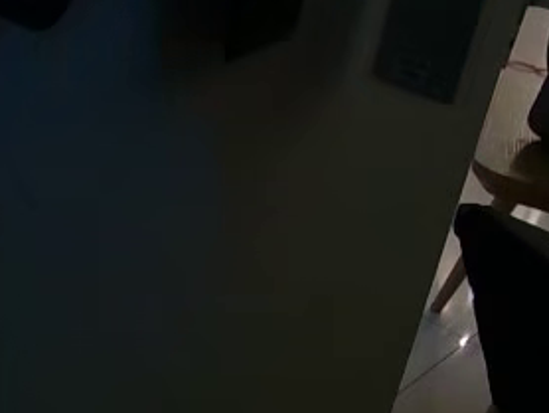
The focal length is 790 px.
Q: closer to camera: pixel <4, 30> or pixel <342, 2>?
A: pixel <4, 30>
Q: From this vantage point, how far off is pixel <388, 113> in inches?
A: 15.6
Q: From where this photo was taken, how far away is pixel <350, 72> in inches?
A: 13.8
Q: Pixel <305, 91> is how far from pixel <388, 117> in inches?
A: 3.2
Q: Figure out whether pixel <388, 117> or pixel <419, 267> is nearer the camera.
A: pixel <388, 117>
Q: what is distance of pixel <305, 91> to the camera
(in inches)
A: 12.9
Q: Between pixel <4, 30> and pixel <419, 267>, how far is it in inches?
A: 14.7
